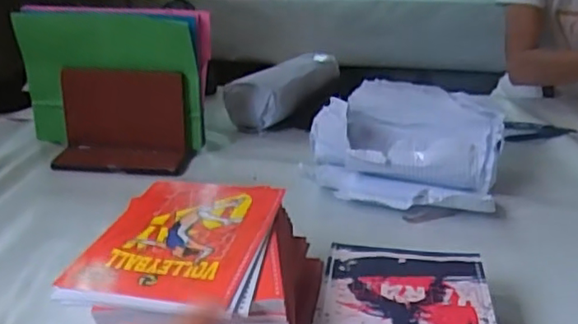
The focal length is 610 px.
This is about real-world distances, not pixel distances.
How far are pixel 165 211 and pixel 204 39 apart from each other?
15.50 inches

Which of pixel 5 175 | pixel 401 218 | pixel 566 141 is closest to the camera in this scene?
pixel 401 218

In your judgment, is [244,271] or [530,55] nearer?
[244,271]

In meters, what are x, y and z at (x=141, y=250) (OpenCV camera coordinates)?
(-0.128, 0.077, 0.525)

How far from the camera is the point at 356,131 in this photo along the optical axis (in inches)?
39.66

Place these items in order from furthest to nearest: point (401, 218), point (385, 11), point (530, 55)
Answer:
point (385, 11)
point (530, 55)
point (401, 218)

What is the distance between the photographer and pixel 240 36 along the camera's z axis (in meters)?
2.260

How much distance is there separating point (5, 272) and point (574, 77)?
1.008 meters

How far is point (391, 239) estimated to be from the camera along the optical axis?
762 mm

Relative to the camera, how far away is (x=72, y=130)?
0.966m

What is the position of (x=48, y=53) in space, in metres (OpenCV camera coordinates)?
(-0.364, -0.164, 0.919)

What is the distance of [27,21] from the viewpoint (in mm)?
896

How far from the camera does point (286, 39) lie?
2331mm

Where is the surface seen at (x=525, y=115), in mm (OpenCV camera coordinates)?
(433, -85, 1110)

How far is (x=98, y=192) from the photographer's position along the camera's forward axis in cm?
86.8

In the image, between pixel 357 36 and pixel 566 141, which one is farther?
pixel 357 36

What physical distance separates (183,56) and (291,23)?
1.473 m

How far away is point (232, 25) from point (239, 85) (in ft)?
4.061

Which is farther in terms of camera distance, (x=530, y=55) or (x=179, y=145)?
(x=530, y=55)

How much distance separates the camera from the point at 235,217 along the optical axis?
0.571 meters

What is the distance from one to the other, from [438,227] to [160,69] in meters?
0.469

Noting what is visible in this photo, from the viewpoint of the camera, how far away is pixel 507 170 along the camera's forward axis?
36.41 inches

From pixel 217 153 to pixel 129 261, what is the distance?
0.509 metres
